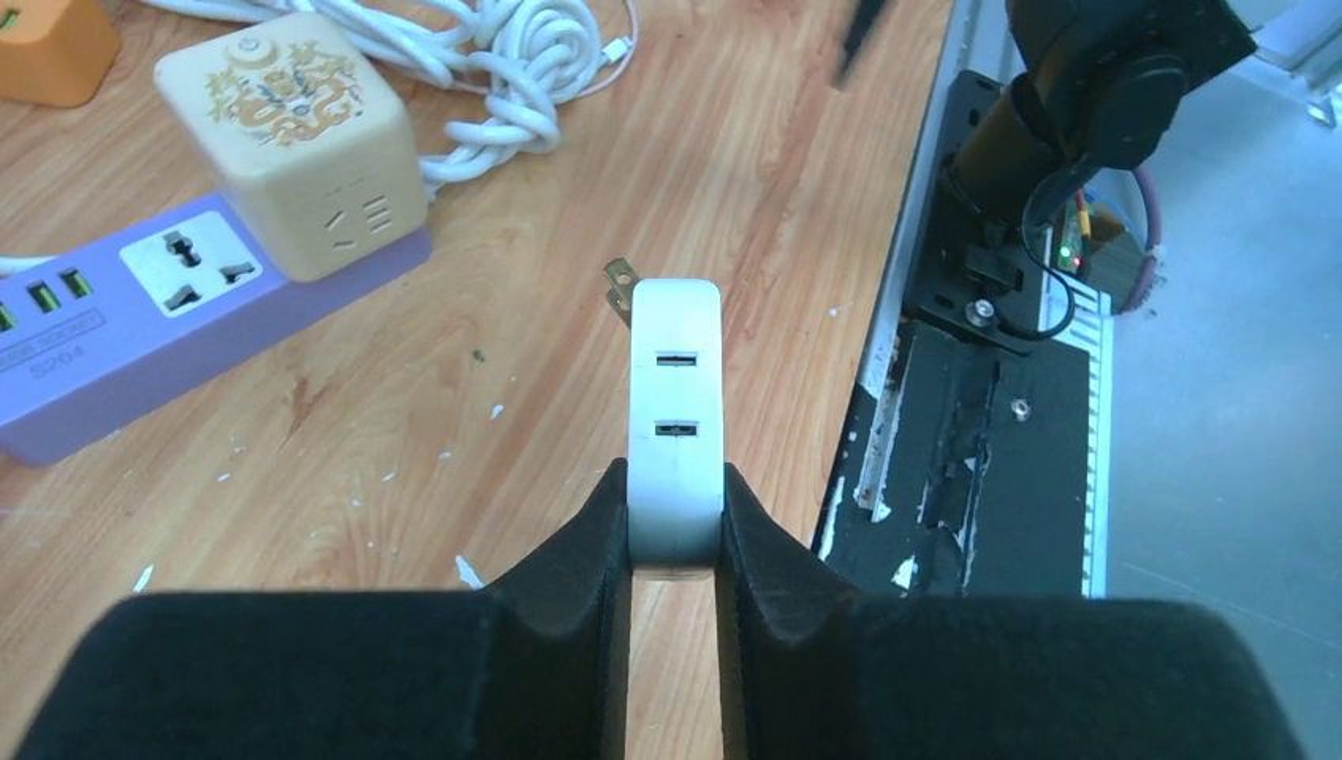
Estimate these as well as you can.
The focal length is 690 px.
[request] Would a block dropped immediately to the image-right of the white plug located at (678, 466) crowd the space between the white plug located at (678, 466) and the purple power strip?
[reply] no
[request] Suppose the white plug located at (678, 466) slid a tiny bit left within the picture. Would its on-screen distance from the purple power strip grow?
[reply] no
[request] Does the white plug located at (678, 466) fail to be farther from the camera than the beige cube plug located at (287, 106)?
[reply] yes
